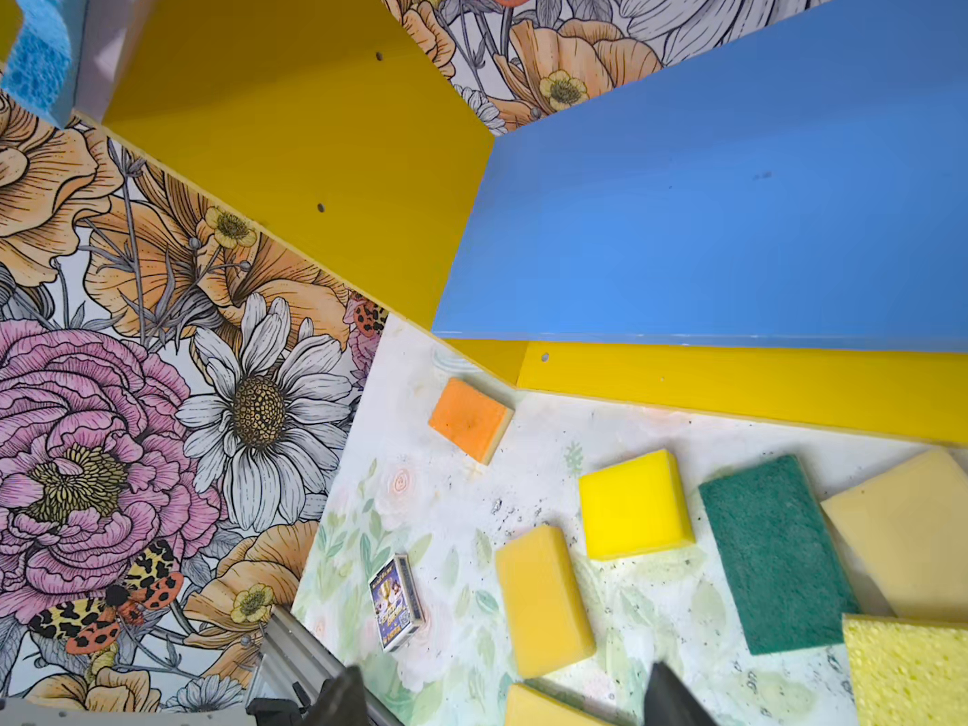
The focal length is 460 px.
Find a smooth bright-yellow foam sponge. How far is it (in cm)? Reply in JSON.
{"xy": [632, 496], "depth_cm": 38.1}
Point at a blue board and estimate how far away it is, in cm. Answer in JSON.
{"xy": [895, 175], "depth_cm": 21.7}
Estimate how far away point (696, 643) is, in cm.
34.4
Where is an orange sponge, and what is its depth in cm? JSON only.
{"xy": [469, 419], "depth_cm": 55.0}
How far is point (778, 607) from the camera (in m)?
0.301
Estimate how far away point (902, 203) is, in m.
0.212
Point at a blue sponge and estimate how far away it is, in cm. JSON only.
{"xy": [46, 50], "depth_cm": 19.9}
